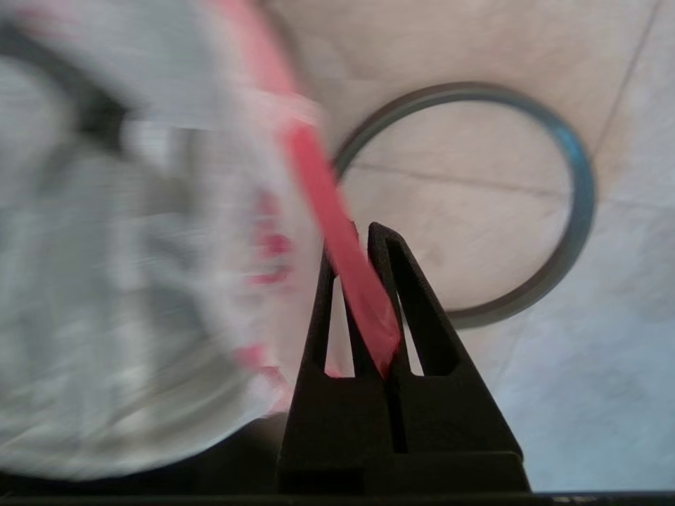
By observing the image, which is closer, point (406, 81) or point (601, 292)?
point (406, 81)

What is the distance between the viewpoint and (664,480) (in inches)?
24.73

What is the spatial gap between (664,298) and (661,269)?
3.9 centimetres

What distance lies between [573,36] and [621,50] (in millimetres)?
41

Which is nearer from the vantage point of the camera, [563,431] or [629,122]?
[629,122]

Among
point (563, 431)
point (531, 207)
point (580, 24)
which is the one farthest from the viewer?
point (563, 431)

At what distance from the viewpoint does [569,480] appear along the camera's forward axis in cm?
63.6

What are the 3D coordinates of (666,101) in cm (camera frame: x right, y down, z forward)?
(27.7, -12.8, 37.9)

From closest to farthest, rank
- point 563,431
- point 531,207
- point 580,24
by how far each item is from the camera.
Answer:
point 580,24, point 531,207, point 563,431

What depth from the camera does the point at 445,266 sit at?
0.475 metres

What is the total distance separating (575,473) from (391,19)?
63.3 cm

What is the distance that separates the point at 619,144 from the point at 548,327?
0.210 meters

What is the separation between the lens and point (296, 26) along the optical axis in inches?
14.44

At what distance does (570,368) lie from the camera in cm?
53.8

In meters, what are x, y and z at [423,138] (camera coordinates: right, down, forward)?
(0.077, -0.104, 0.408)

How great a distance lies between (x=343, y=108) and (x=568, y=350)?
0.379 metres

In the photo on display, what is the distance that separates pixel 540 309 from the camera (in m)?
0.498

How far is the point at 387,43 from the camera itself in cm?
37.2

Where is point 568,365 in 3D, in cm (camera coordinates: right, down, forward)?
(27.5, 13.4, 53.7)

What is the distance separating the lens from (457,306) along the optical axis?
500 millimetres

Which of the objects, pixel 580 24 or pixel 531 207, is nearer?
pixel 580 24

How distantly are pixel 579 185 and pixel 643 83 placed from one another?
0.314 ft

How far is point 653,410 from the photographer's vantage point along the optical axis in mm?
566
